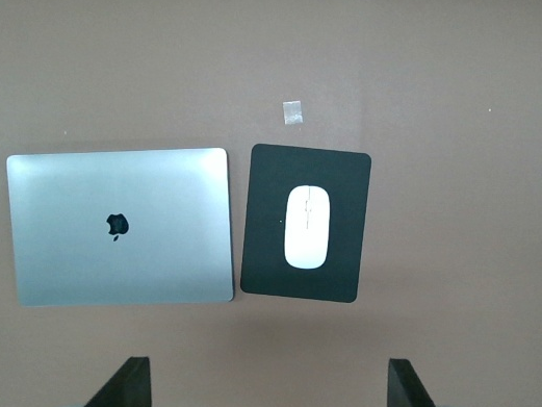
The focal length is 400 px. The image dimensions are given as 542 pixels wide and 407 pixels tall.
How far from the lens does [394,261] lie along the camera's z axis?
545 mm

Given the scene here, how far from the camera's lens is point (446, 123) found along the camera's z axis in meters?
0.53

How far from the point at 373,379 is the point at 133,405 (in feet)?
1.62

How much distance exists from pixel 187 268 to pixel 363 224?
24.9 centimetres

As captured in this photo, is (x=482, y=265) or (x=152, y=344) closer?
(x=482, y=265)

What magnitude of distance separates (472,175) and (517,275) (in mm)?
153

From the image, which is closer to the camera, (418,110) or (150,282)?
(418,110)

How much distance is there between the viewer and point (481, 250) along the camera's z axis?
535 mm

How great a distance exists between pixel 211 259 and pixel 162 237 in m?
0.07

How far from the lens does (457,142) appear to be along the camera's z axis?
530mm

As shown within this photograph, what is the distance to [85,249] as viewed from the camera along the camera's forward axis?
0.57 meters

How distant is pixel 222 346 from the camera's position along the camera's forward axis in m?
0.57

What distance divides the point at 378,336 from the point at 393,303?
0.172 feet

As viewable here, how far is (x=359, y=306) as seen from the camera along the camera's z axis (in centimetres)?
55.2

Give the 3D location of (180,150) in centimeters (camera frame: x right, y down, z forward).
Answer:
(-12.1, -7.1, 55.4)

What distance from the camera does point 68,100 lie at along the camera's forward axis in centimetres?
57.1

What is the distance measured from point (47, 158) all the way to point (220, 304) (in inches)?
12.19

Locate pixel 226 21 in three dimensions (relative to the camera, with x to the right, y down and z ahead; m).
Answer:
(-0.059, -0.242, 0.547)

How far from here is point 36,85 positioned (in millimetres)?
573

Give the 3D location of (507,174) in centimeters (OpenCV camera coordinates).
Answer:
(32.0, -4.0, 52.7)
